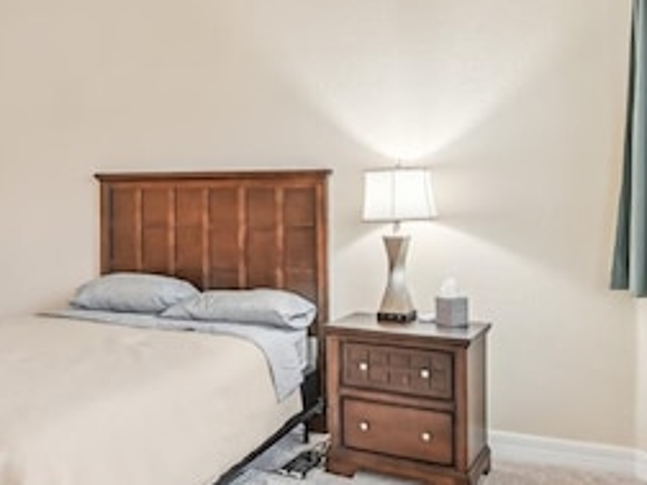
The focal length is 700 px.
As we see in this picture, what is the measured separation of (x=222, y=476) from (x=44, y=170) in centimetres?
261

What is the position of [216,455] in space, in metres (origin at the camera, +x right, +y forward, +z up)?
(-0.39, 2.60, -0.76)

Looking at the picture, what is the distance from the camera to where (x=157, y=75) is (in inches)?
160

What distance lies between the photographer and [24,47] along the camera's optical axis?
4428 millimetres

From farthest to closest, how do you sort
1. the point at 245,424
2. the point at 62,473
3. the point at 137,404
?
the point at 245,424 → the point at 137,404 → the point at 62,473

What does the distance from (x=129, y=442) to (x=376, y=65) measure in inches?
86.4

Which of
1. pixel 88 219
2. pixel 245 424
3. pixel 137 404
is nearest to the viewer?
pixel 137 404

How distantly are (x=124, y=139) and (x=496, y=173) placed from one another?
2.21m

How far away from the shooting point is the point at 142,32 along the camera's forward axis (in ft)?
13.4

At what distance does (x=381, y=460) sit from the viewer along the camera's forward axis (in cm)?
309

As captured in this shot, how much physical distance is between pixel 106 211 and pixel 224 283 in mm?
932

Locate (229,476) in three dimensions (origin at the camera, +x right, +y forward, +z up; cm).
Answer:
(-36, 276, -89)

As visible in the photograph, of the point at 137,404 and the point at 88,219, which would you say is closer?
the point at 137,404

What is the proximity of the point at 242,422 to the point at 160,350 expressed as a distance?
0.43 m

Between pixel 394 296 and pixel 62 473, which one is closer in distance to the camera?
pixel 62 473

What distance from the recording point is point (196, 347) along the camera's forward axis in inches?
114

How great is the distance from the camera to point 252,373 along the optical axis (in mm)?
2914

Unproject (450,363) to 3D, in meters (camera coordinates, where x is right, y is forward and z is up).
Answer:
(0.52, 2.93, -0.49)

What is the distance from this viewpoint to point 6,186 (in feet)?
14.9

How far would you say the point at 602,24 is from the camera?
3074 mm

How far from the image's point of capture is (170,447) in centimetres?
235

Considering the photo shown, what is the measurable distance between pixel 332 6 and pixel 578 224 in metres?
1.64
